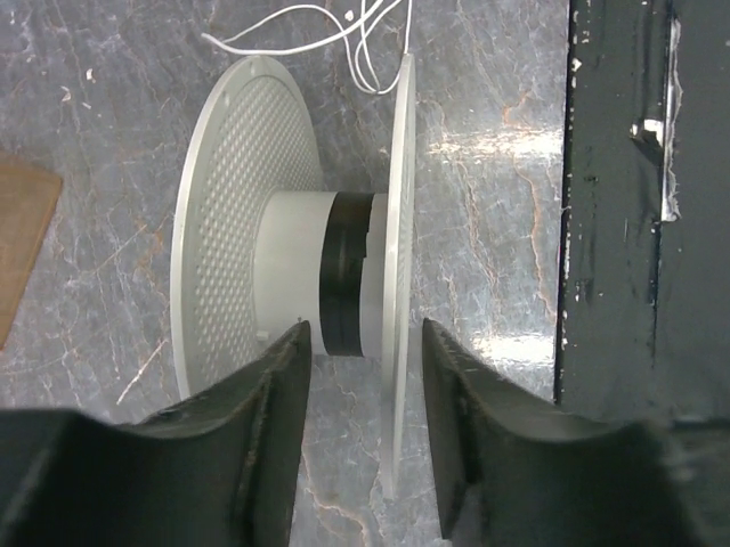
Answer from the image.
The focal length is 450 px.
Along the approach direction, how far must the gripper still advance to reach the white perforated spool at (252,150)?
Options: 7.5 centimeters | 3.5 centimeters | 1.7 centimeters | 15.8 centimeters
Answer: 7.5 centimeters
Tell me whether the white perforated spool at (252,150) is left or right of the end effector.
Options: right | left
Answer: left
